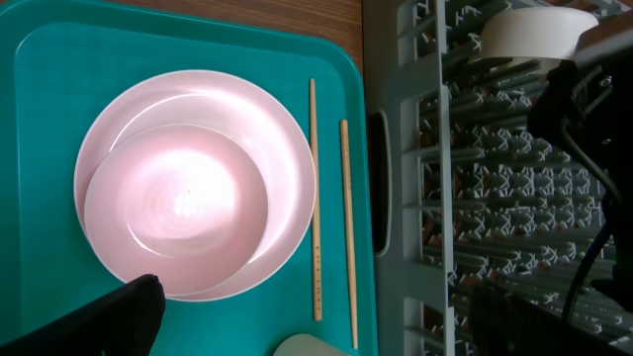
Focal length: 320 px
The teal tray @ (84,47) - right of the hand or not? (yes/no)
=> No.
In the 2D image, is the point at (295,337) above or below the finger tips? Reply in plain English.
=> In the 2D image, the point at (295,337) is below the finger tips.
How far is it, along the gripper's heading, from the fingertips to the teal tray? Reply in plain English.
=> About 190mm, forward only.
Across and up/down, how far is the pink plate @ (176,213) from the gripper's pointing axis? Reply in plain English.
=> It's 115mm to the left and 68mm down.
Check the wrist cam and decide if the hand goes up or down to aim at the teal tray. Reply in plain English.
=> Up, in its own frame.
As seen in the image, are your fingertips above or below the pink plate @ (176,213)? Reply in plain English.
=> The fingertips appear below the pink plate @ (176,213) in the image.
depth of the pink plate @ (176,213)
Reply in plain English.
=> 262mm from the camera.
